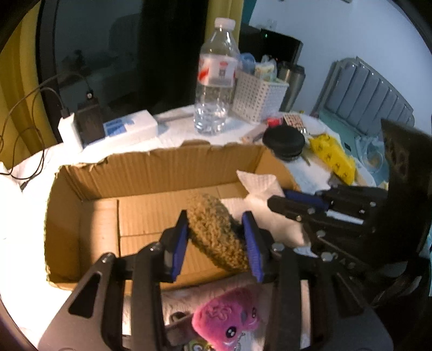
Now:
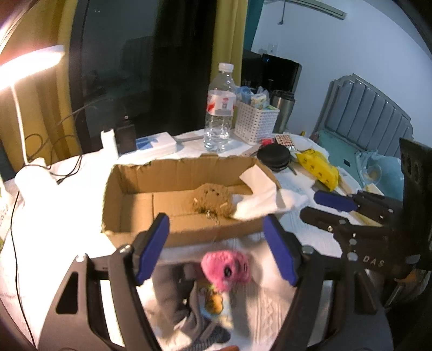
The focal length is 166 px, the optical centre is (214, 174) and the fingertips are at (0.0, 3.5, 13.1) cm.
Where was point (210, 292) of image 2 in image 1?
[207, 349]
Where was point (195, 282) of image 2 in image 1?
[186, 345]
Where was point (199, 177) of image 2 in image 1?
[181, 175]
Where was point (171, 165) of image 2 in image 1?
[137, 161]
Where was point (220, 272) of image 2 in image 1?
[220, 335]
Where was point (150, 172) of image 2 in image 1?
[109, 171]
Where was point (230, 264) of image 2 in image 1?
[234, 321]
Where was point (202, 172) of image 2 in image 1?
[187, 168]
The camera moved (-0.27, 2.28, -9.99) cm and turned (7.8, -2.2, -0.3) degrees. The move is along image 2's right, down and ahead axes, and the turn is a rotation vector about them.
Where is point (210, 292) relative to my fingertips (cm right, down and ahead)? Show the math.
In image 1: (207, 349)
Lens distortion: too large to triangulate
Estimated depth ~ 15.6 cm
Right of the camera ~ -0.5 cm
Down from the camera ~ 13.6 cm
From the fingertips = (right, down, depth) - fingertips = (-0.5, 13.6, 15.6) - (0.0, 3.5, 13.1) = (-0.5, 10.1, 2.5) cm
Would closing now pinch that exact spot? no
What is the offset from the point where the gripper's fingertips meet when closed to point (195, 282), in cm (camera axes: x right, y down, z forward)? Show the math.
In image 1: (186, 345)
Lens distortion: too large to triangulate
Estimated depth ~ 15.3 cm
Right of the camera ~ -2.1 cm
Down from the camera ~ 11.7 cm
From the fingertips = (right, down, depth) - fingertips = (-2.1, 11.7, 15.3) - (0.0, 3.5, 13.1) = (-2.1, 8.2, 2.2) cm
Would closing now pinch that exact spot? no
